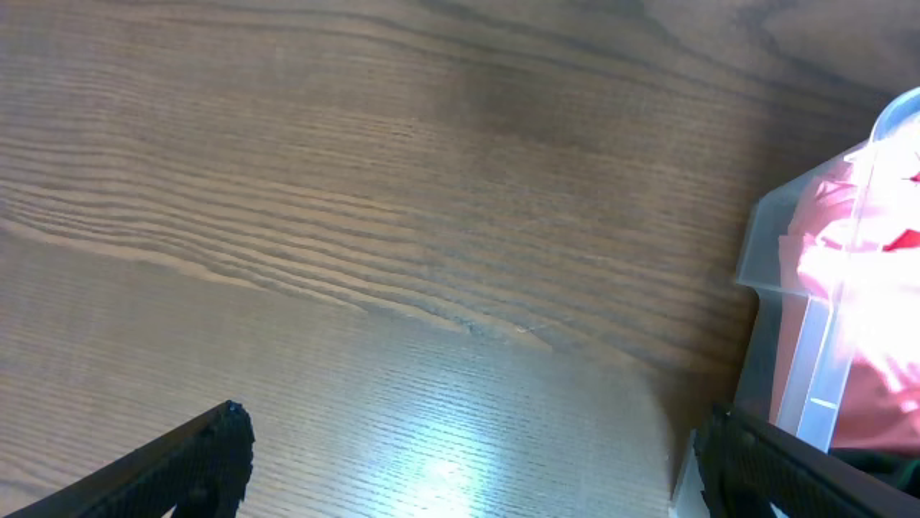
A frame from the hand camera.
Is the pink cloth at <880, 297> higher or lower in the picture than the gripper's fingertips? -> higher
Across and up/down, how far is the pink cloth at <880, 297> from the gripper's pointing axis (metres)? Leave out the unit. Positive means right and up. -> (0.196, -0.039)
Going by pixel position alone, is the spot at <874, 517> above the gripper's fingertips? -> no
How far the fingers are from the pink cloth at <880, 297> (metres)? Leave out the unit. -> 0.232
